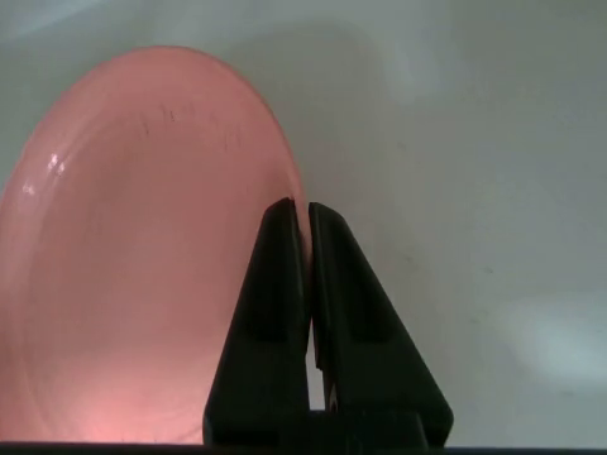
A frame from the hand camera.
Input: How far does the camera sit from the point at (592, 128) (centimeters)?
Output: I'd estimate 17.8 centimeters.
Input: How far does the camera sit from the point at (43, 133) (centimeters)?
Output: I'd estimate 18.4 centimeters.
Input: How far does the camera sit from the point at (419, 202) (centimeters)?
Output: I'd estimate 18.4 centimeters.
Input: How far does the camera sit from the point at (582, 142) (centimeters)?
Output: I'd estimate 17.6 centimeters.
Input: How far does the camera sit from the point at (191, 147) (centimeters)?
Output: I'd estimate 16.2 centimeters.
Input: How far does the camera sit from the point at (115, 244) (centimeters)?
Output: I'd estimate 18.0 centimeters.
